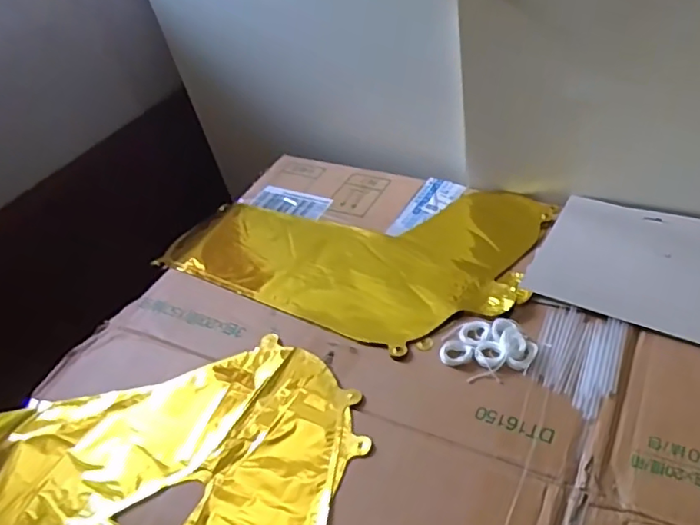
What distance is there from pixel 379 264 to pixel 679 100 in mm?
378

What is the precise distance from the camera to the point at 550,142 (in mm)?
660

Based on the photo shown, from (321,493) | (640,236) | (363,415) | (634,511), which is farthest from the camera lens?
(640,236)

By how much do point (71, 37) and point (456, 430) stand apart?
0.894 m

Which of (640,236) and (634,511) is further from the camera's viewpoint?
(640,236)

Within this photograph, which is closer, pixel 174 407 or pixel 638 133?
pixel 174 407

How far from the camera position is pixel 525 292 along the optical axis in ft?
1.778

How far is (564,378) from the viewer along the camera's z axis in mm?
470

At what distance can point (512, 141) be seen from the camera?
0.661 meters

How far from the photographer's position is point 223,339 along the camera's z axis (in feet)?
1.915

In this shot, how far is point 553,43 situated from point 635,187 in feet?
0.619

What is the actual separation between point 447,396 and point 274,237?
30.6cm

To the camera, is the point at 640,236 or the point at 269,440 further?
the point at 640,236

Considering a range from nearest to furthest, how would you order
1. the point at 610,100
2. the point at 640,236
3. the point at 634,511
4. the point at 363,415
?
the point at 634,511 → the point at 363,415 → the point at 640,236 → the point at 610,100

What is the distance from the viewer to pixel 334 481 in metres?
0.445

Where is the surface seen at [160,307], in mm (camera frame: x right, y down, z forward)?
(-190, 49, 631)

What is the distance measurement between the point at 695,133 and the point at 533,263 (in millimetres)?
250

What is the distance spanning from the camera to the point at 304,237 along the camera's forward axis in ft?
2.251

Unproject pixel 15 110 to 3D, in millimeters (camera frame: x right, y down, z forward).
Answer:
(-478, -217, 936)

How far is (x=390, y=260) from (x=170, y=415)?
0.845ft

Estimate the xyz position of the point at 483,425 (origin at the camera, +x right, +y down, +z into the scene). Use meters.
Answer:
(0.110, 0.133, 0.458)

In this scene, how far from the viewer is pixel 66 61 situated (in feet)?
3.303

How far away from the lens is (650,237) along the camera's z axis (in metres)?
0.572
